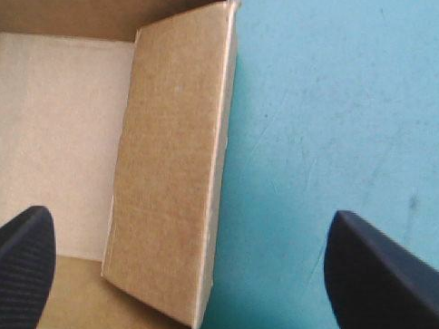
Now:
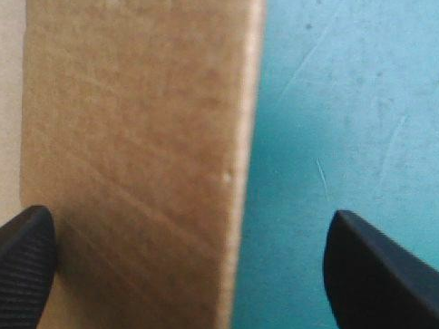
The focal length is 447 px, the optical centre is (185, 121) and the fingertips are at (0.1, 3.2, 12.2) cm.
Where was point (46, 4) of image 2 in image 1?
[143, 94]
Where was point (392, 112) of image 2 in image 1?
[309, 157]
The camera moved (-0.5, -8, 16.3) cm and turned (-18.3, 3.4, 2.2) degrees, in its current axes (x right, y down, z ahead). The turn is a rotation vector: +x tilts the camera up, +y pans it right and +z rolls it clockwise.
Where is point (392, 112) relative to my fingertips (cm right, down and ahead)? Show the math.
In image 1: (309, 157)
Lens distortion: small
Without the rotation = (309, 157) rotated by (18.3, -3.4, -2.2) degrees = (282, 8)
Shift in x = 282 - 392 = -110 px
Pixels from centre = 282 - 185 = 97 px
Depth = (focal length * move right - pixels from centre * move ahead) / shift = (447 * (-0.5) - 97 * 16.3) / (-110) = (-223.5 - 1581.1) / (-110) = -1804.6 / (-110) = 16.4 cm
Right of the camera = (x - centre x) * depth / focal length = (392 - 185) * 16.4 / 447 = 7.6 cm
Down from the camera = (y - centre y) * depth / focal length = (112 - 121) * 16.4 / 447 = -0.3 cm
Offset = (right, down, depth) - fingertips = (7.6, -0.3, 16.4) - (0.1, 3.2, 12.2) = (7.5, -3.5, 4.2) cm
Is that point where the fingertips would close? no
